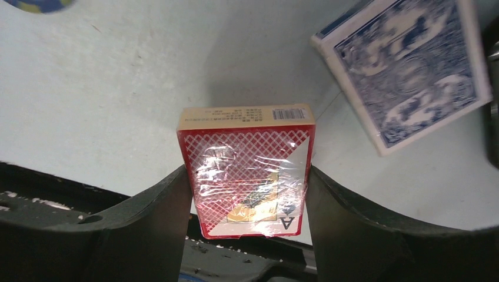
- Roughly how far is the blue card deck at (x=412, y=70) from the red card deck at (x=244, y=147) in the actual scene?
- Approx. 9.5 cm
